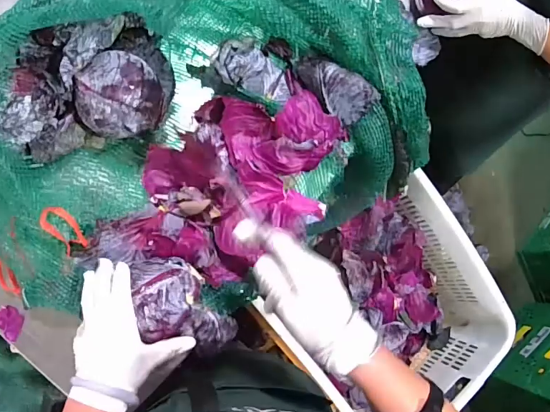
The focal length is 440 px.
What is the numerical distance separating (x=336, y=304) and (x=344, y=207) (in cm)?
30.9

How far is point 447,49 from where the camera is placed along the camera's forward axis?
2.148 feet

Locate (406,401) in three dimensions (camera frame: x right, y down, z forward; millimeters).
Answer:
(131, 173, 363)

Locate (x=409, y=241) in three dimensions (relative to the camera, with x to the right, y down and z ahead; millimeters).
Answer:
(308, 78, 964)

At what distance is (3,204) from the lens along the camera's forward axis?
425 millimetres

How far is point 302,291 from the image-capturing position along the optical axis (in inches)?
15.04

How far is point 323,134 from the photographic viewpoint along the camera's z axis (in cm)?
54.9

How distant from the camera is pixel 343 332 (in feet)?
1.252

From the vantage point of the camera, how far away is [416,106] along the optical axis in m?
0.548

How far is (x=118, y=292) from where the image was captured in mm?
417

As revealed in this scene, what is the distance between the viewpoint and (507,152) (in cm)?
149.9

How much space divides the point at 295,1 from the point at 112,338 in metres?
0.442

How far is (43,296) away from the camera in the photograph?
1.456 ft

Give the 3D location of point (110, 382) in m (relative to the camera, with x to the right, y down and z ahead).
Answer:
(-0.146, 0.168, 0.368)
